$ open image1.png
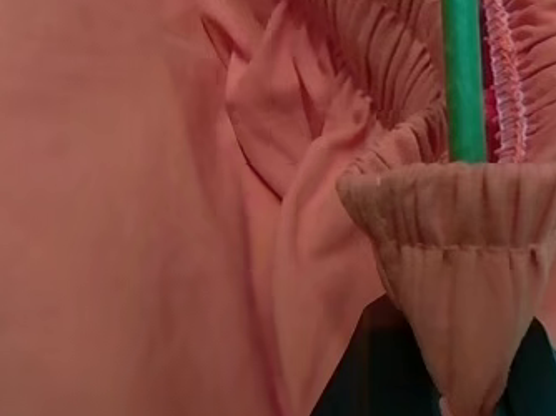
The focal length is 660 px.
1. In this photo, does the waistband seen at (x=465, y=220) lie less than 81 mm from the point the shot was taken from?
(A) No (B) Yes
B
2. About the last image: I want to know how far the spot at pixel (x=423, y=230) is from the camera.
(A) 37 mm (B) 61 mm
B
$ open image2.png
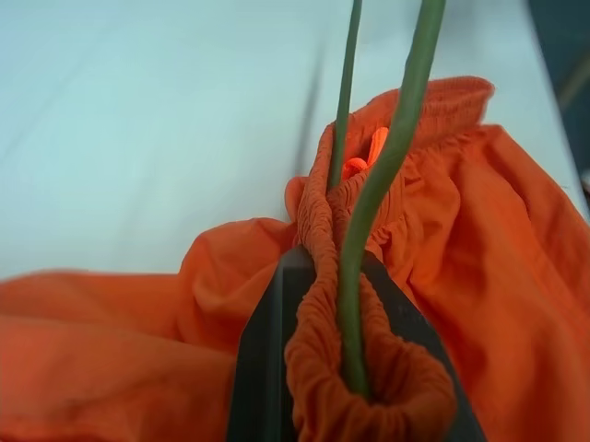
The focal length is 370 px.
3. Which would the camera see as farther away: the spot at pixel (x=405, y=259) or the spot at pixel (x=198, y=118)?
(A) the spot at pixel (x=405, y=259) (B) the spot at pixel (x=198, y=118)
B
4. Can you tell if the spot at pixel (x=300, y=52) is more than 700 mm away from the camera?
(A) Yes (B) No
B
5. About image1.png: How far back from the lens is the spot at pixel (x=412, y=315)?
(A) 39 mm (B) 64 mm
B
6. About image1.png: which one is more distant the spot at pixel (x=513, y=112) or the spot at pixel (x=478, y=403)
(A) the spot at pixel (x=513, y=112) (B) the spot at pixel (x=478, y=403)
A
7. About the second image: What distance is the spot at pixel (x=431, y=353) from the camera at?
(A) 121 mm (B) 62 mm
B
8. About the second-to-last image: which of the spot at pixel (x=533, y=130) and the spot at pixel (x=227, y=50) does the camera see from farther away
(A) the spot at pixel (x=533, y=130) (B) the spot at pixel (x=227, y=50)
B
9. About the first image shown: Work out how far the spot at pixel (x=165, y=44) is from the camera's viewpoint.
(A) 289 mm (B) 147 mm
B
